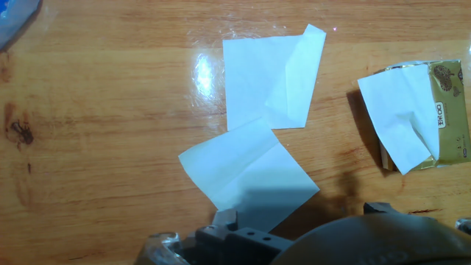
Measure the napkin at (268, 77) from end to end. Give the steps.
Physical size ≈ 11.5 cm
Endpoints: (225, 80), (316, 75)
Size in pixels = √((316 - 225)² + (80 - 75)²) = 91 px
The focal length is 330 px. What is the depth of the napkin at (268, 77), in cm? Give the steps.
Distance from the camera = focal length · physical size / size in pixels = 330 · 11.5 / 91 = 41.7 cm
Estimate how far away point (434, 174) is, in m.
0.43
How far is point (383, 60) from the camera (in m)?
0.42
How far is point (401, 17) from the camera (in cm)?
42.1
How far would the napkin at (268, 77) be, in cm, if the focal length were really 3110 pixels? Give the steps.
Distance from the camera = focal length · physical size / size in pixels = 3110 · 11.5 / 91 = 393.0 cm
